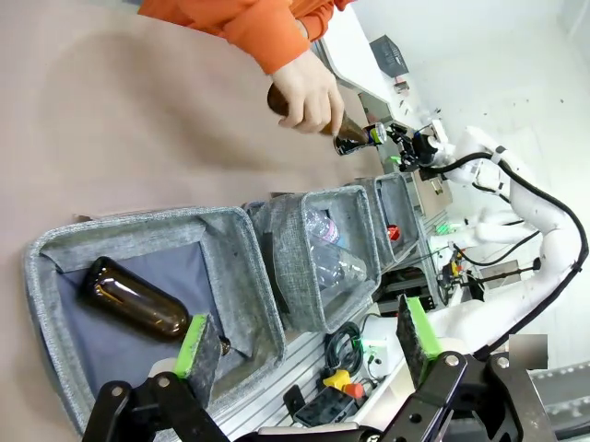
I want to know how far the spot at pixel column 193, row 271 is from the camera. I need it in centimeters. about 42.7 centimeters
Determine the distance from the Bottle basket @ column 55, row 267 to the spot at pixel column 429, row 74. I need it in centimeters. about 368.8 centimeters
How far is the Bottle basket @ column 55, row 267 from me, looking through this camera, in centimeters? about 27.4 centimeters
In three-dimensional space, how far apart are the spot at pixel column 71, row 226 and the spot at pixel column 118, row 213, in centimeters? about 12.6 centimeters
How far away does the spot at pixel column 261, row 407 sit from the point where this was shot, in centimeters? about 62.9 centimeters
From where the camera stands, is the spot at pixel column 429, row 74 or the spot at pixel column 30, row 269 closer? the spot at pixel column 30, row 269
